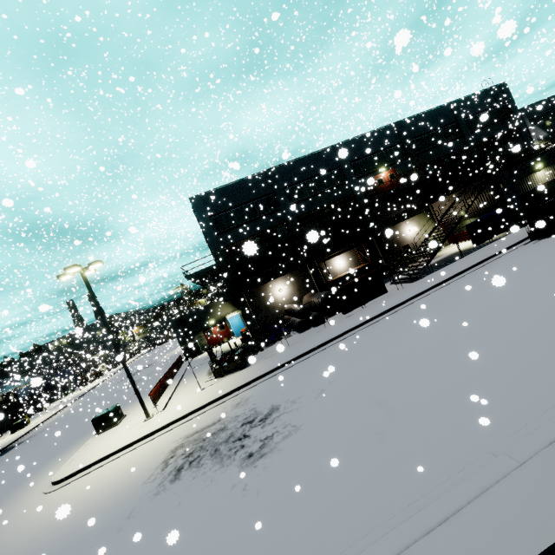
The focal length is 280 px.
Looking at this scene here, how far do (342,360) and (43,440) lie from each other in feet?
94.8

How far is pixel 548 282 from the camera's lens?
11914 millimetres

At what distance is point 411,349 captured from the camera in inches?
448

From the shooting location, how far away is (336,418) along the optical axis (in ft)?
29.7

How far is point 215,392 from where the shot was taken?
16.2 m

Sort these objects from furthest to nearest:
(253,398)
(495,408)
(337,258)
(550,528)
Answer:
(337,258) > (253,398) > (495,408) > (550,528)

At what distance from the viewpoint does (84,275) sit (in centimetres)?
1670

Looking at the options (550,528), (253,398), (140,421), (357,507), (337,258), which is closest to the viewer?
(550,528)

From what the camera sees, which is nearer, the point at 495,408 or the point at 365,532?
the point at 365,532

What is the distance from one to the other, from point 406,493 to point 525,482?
2.05 metres

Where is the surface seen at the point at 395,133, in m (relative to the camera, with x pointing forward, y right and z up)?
(31.28, 13.34, 16.28)

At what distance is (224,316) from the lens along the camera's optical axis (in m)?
34.4

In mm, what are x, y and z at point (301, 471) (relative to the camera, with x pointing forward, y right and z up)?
(7438, 639, -5195)

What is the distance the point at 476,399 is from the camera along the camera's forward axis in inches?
169

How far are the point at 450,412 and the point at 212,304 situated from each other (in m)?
29.9

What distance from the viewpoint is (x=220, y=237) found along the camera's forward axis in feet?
88.9

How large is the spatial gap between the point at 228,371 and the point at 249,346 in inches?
188

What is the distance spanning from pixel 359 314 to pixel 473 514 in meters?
14.8

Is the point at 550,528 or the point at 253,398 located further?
the point at 253,398

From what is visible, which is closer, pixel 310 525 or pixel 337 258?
pixel 310 525

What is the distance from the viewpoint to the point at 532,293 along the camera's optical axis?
11.6 metres

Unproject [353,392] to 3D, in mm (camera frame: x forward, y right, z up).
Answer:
(10156, 2777, -4205)

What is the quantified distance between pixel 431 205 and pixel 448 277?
16.5 metres
